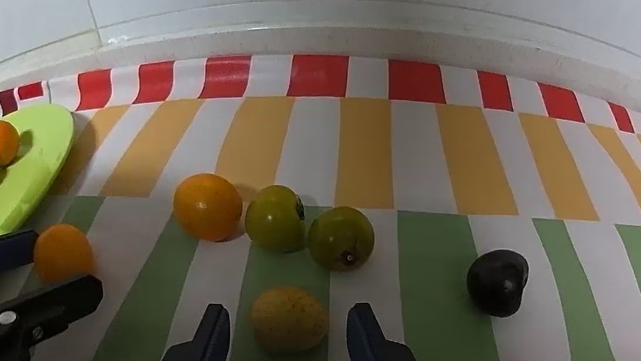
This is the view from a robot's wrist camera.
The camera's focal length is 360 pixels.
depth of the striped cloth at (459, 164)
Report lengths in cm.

19.9 cm

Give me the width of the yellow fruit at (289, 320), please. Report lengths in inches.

1.1 in

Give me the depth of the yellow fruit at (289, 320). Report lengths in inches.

4.8 in

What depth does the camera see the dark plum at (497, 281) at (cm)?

12.5 cm

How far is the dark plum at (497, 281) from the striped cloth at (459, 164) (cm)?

9.6 cm

